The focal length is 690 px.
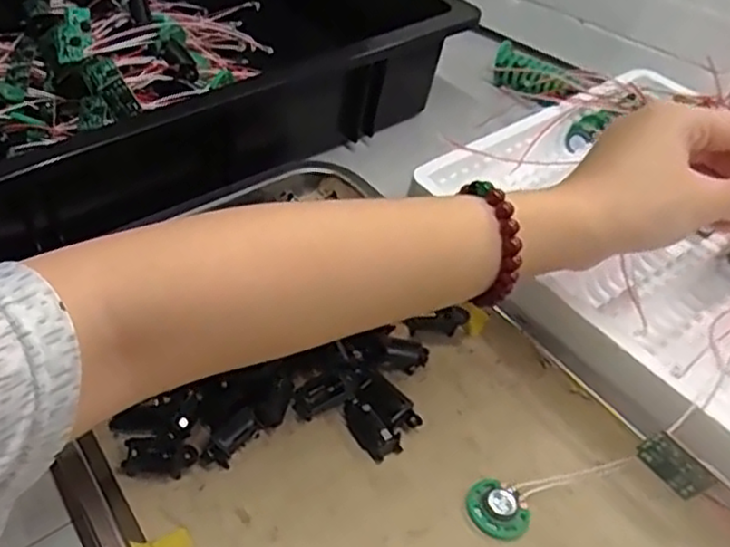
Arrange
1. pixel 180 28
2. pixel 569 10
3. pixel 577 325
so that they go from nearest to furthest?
pixel 577 325, pixel 180 28, pixel 569 10

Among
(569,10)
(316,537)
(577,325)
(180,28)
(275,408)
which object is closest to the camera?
(316,537)

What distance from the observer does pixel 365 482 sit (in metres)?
0.361

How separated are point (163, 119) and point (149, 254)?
0.178 m

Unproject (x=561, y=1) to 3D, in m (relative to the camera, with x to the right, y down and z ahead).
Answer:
(0.163, -0.237, 0.638)

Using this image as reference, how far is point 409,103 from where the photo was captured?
1.880ft

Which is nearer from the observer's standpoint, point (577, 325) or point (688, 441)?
point (688, 441)

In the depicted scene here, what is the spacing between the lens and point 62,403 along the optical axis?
0.755 feet

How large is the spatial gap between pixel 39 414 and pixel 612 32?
1.857 feet

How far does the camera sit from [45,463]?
242 millimetres

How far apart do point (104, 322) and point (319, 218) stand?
0.097 metres

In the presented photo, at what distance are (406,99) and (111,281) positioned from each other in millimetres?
372

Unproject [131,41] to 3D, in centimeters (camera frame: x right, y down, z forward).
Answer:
(-17.4, -17.3, 48.3)

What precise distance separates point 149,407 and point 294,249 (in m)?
0.140

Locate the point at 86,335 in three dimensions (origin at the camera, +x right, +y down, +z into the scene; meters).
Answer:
(-0.100, 0.023, 0.235)

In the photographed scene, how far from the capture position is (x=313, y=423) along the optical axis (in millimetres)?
377

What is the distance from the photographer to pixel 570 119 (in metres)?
0.543

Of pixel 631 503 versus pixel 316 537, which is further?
pixel 631 503

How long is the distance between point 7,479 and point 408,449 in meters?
0.208

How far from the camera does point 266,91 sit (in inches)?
17.81

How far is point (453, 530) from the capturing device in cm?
35.3

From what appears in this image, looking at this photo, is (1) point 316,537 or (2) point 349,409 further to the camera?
(2) point 349,409

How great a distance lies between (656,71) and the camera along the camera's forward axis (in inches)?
23.91
